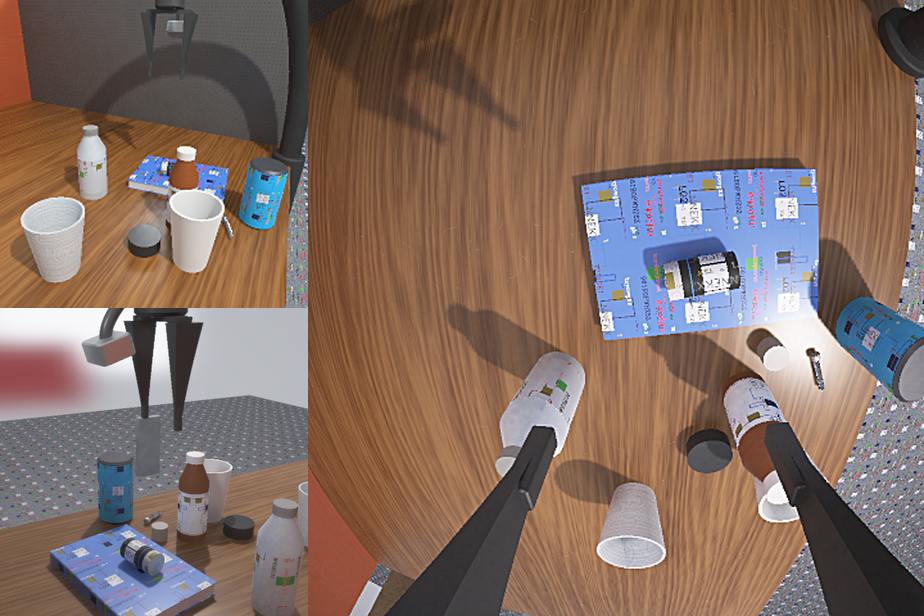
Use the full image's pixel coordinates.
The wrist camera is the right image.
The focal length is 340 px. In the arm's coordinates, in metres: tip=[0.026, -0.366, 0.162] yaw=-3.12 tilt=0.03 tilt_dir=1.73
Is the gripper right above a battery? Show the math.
Battery: at (702, 275)
Going straight down, the gripper lands at: (657, 273)
Gap right in the picture ≈ 0.036 m
Gap up in the picture ≈ 0.005 m
Picture right, in the arm's axes = (cos(yaw), sin(yaw)) = (cos(-3.12), sin(-3.12)) = (-1.000, -0.022)
Picture up, in the arm's axes = (-sin(yaw), cos(yaw)) = (0.022, -1.000)
Move = gap right × picture right + gap up × picture up = 0.036 × (-1.000, -0.022) + 0.005 × (0.022, -1.000) = (-0.036, -0.006) m
Target = tip + move = (0.026, -0.366) + (-0.036, -0.006) = (-0.010, -0.372) m
Distance to move = √((-0.036)² + (-0.006)²) = 0.036 m
Lined up (within 0.02 m)? 0.036 ≥ 0.02, so no
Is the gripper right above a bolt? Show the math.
Bolt: at (818, 368)
Going straight down, the gripper lands at: (657, 273)
Gap right in the picture ≈ 0.179 m
Gap up in the picture ≈ -0.111 m
Picture right, in the arm's axes = (cos(yaw), sin(yaw)) = (cos(-3.12), sin(-3.12)) = (-1.000, -0.022)
Picture up, in the arm's axes = (-sin(yaw), cos(yaw)) = (0.022, -1.000)
Move = gap right × picture right + gap up × picture up = 0.179 × (-1.000, -0.022) + (-0.111) × (0.022, -1.000) = (-0.181, 0.107) m
Target = tip + move = (0.026, -0.366) + (-0.181, 0.107) = (-0.155, -0.259) m
Distance to move = √((-0.181)² + 0.107²) = 0.210 m
Lined up (within 0.02 m)? 0.210 ≥ 0.02, so no
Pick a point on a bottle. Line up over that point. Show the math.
Bottle: at (542, 404)
Going straight down, the gripper lands at: (657, 273)
Gap right in the picture ≈ -0.096 m
Gap up in the picture ≈ -0.091 m
Picture right, in the arm's axes = (cos(yaw), sin(yaw)) = (cos(-3.12), sin(-3.12)) = (-1.000, -0.022)
Picture up, in the arm's axes = (-sin(yaw), cos(yaw)) = (0.022, -1.000)
Move = gap right × picture right + gap up × picture up = -0.096 × (-1.000, -0.022) + (-0.091) × (0.022, -1.000) = (0.094, 0.093) m
Target = tip + move = (0.026, -0.366) + (0.094, 0.093) = (0.120, -0.273) m
Distance to move = √(0.094² + 0.093²) = 0.132 m
Lined up before the move (within 0.02 m)? 0.132 ≥ 0.02, so no
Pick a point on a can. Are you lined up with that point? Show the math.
Can: at (891, 348)
Going straight down, the gripper lands at: (657, 273)
Gap right in the picture ≈ 0.199 m
Gap up in the picture ≈ -0.045 m
Picture right, in the arm's axes = (cos(yaw), sin(yaw)) = (cos(-3.12), sin(-3.12)) = (-1.000, -0.022)
Picture up, in the arm's axes = (-sin(yaw), cos(yaw)) = (0.022, -1.000)
Move = gap right × picture right + gap up × picture up = 0.199 × (-1.000, -0.022) + (-0.045) × (0.022, -1.000) = (-0.200, 0.041) m
Target = tip + move = (0.026, -0.366) + (-0.200, 0.041) = (-0.174, -0.325) m
Distance to move = √((-0.200)² + 0.041²) = 0.204 m
Lined up (within 0.02 m)? 0.204 ≥ 0.02, so no
